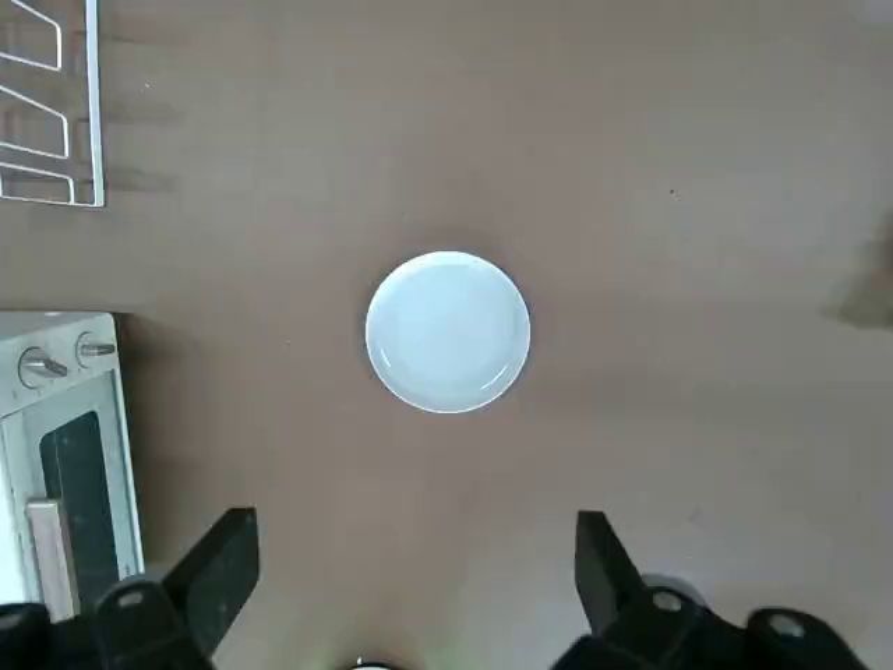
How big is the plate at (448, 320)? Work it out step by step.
Real size ≈ 18.5 cm
Opposite edges: (366, 332), (529, 332)
Size in pixels = 529 - 366 = 163 px
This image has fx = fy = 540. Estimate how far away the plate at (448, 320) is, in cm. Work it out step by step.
Distance = focal length × real size / size in pixels = 540 × 18.5 / 163 = 61.3 cm
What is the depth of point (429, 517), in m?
0.680
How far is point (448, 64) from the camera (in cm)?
57.3
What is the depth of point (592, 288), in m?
0.621
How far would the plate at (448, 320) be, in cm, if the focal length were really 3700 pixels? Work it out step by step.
Distance = focal length × real size / size in pixels = 3700 × 18.5 / 163 = 419.9 cm
